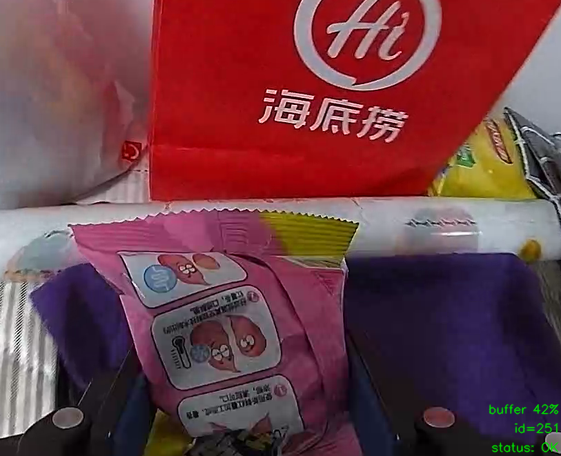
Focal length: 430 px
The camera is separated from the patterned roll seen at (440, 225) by 293 mm.
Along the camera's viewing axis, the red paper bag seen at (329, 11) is 199 mm out.
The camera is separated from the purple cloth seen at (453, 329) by 285 mm.
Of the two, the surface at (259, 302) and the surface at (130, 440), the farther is the surface at (259, 302).
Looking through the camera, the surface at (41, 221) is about 211 mm away.
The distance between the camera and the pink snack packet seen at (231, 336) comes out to 93 mm.
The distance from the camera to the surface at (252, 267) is 106 mm.
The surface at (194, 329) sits 92 mm from the camera.
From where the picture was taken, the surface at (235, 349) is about 93 mm away.
